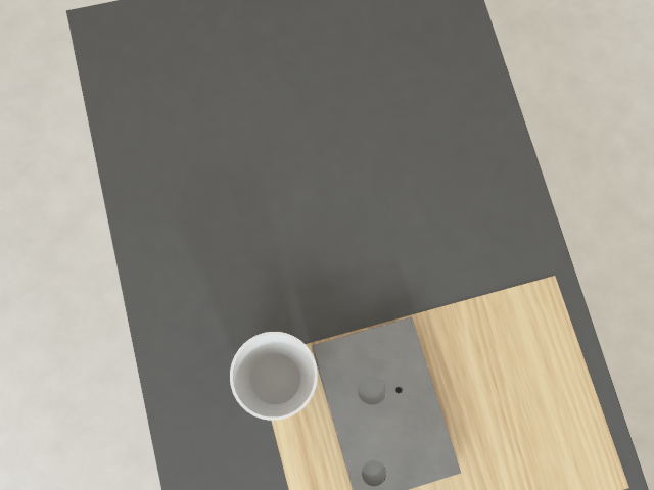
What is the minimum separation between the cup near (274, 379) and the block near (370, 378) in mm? 13 mm
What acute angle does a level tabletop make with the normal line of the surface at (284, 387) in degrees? 90 deg
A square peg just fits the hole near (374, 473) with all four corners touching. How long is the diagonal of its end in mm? 27 mm
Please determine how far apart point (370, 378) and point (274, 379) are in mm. 110 mm
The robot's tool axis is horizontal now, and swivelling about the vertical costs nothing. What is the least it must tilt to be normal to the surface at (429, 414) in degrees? 90 deg
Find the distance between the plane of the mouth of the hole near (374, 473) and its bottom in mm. 6 mm
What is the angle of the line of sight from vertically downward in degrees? 13 deg
